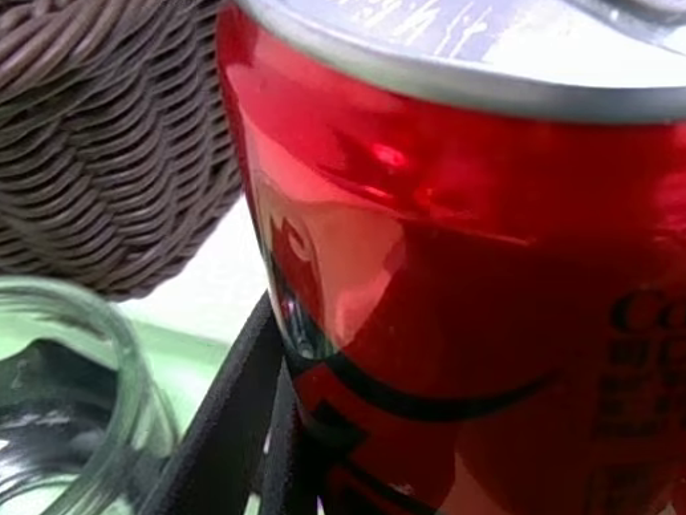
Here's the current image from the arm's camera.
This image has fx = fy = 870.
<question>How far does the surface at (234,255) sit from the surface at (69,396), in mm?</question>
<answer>94</answer>
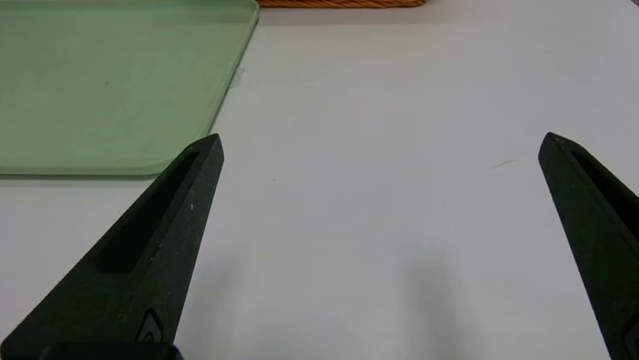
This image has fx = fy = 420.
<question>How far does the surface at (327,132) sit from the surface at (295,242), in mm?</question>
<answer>98</answer>
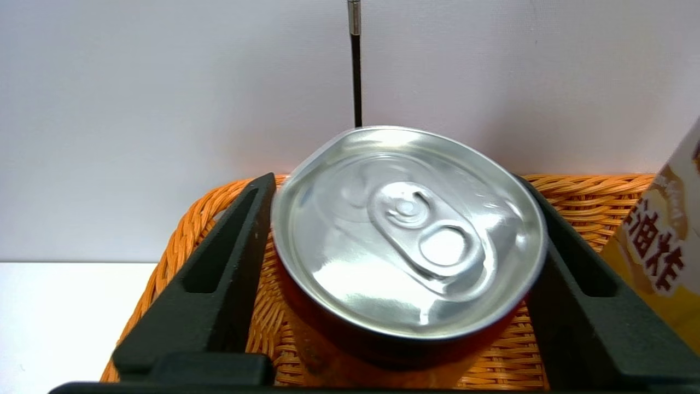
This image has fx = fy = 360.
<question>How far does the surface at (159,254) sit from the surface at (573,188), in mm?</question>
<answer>281</answer>
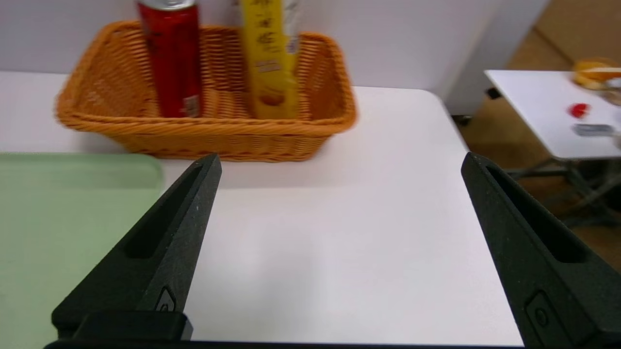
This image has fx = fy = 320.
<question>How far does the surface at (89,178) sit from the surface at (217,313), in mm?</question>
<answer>217</answer>
